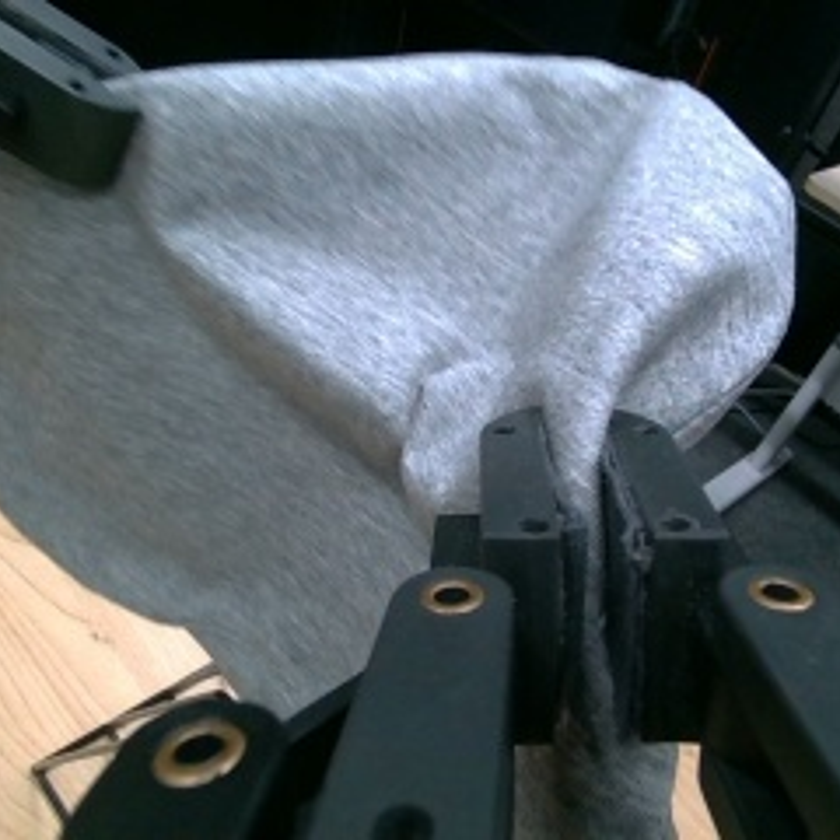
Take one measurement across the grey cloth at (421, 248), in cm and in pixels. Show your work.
Physical span ≈ 19.8 cm
Opposite edges: (14, 518), (670, 84)
Apparent span = √((670 − 14)² + (518 − 84)²) = 787 px
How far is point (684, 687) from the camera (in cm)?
8.2
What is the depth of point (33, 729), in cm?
36.3
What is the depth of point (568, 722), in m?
0.09
